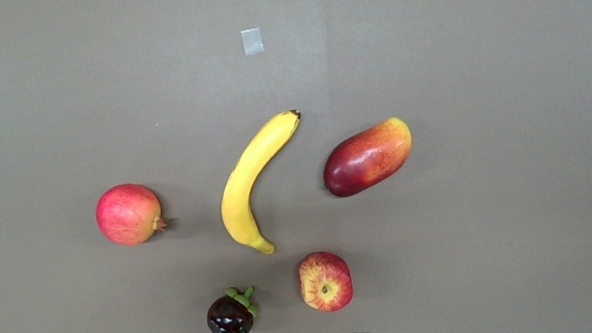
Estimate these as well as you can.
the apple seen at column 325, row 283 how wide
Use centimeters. ~6.5 cm
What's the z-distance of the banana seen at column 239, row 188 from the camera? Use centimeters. ~50.6 cm
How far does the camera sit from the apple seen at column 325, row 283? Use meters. ~0.498 m
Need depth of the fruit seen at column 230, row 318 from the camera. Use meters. ~0.523 m
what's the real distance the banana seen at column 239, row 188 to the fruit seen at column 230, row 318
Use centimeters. ~16.9 cm
